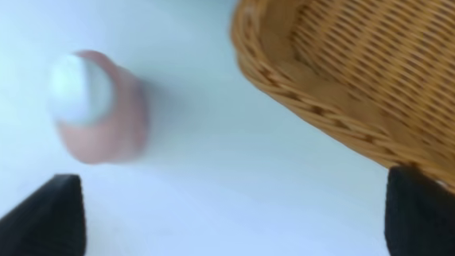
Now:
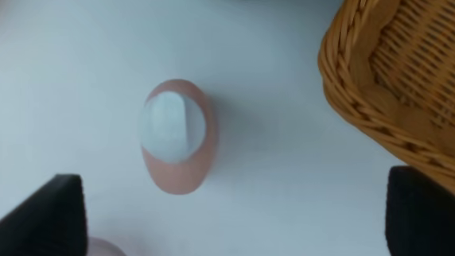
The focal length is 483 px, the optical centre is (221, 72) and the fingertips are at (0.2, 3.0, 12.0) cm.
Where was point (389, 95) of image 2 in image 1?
[308, 70]
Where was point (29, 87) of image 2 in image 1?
out of view
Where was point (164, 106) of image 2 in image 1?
[66, 69]
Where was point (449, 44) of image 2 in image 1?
[364, 21]
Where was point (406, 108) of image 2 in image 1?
[325, 82]
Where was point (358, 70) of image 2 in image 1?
[273, 45]
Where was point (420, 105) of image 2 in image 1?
[339, 80]
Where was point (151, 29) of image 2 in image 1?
[77, 11]
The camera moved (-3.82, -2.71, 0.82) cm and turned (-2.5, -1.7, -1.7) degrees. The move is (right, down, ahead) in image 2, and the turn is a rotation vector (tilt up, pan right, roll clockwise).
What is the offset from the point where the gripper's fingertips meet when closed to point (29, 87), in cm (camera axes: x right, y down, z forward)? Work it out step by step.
Same point in image 1: out of view, so can't triangulate
Depth by eye ≈ 30.9 cm
Right of the camera = (x - centre x) × depth / focal length = (29 - 221) × 30.9 / 483 = -12.3 cm
Down from the camera = (y - centre y) × depth / focal length = (87 - 72) × 30.9 / 483 = 1.0 cm
From the fingertips = (right, down, depth) - fingertips = (-12.3, 1.0, 30.9) - (0.2, 3.0, 12.0) = (-12.5, -2.0, 18.9) cm
Between the fingers? no
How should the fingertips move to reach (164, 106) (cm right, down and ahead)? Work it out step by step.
Same point in image 1: (66, 69)
Lens distortion: small
With the camera's turn undone = (66, 69) rotated by (2.5, 1.7, 1.7) degrees = (82, 44)
Parallax in x = 82 - 164 = -82 px
Pixels from centre = 82 - 221 = -139 px
Depth = (focal length × move right - pixels from centre × move ahead) / parallax = (483 × (-3.82) - (-139) × 0.82) / (-82) = (-1845.06 - (-113.98)) / (-82) = -1731.08 / (-82) = 21.1 cm
Right of the camera = (x - centre x) × depth / focal length = (164 - 221) × 21.1 / 483 = -2.5 cm
Down from the camera = (y - centre y) × depth / focal length = (106 - 72) × 21.1 / 483 = 1.5 cm
From the fingertips = (right, down, depth) - fingertips = (-2.5, 1.5, 21.1) - (0.2, 3.0, 12.0) = (-2.7, -1.5, 9.1) cm
Between the fingers? no
